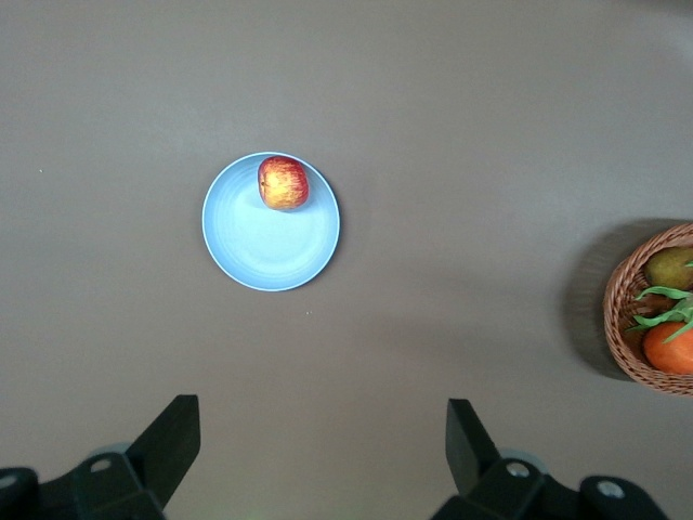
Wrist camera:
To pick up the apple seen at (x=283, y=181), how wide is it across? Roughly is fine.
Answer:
7 centimetres.
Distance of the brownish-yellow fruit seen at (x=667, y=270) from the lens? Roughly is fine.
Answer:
56 centimetres.
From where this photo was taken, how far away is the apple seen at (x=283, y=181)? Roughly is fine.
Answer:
55 centimetres.
